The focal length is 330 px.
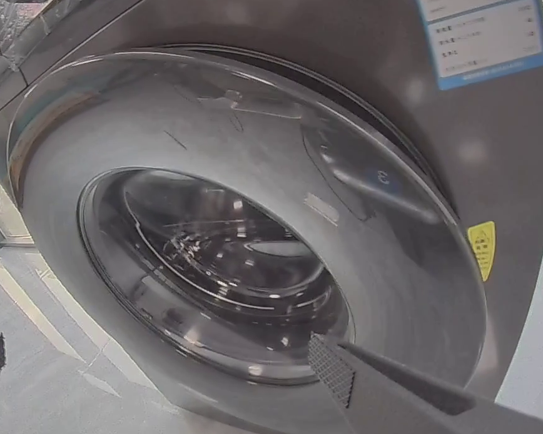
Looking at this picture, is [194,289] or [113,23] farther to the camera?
[194,289]

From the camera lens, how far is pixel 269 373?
43.2cm

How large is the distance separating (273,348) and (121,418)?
551mm

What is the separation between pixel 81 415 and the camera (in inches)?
27.55

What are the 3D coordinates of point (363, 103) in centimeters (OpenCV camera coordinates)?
(5.6, -6.4, 19.0)

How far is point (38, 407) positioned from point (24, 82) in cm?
97.3

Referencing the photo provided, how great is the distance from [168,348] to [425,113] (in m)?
0.443

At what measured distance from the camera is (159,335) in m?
0.456

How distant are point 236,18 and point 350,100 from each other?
0.081 metres

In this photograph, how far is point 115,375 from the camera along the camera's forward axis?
0.803 meters

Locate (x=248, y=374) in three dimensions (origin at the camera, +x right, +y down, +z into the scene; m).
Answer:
(-0.022, 0.222, 0.451)

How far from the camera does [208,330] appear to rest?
448mm

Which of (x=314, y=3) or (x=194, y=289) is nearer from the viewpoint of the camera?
(x=314, y=3)

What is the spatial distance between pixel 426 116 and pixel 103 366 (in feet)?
3.280

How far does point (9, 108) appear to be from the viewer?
252mm

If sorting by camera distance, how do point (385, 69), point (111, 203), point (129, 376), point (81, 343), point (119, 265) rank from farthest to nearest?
point (81, 343)
point (129, 376)
point (119, 265)
point (111, 203)
point (385, 69)

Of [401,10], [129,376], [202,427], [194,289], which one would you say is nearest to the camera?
[401,10]

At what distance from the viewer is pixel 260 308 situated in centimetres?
45.2

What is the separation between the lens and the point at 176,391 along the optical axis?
60.4 cm

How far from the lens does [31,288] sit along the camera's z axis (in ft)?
4.347

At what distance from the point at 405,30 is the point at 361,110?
0.051m

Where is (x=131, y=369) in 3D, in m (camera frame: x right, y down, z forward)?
(-0.356, 0.437, 0.810)

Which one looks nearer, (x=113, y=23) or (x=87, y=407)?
(x=113, y=23)
